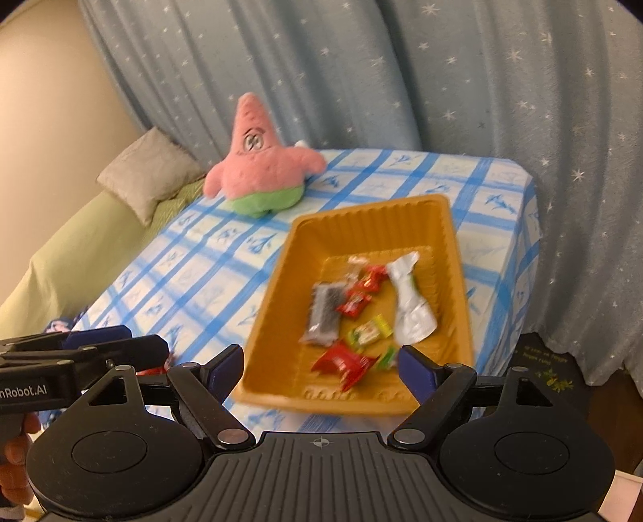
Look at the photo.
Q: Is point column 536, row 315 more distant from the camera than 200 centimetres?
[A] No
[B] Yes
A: [A] No
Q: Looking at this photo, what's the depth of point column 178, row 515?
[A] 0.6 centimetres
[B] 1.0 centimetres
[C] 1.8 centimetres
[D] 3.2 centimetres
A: [D] 3.2 centimetres
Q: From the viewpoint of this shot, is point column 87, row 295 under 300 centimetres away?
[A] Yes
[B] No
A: [A] Yes
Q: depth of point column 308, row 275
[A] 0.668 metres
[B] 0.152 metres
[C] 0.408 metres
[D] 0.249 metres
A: [C] 0.408 metres
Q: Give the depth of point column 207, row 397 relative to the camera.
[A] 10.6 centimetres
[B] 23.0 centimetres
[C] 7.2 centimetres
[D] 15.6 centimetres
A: [C] 7.2 centimetres
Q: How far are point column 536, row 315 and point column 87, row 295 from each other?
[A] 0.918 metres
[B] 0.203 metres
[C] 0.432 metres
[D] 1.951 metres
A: [D] 1.951 metres
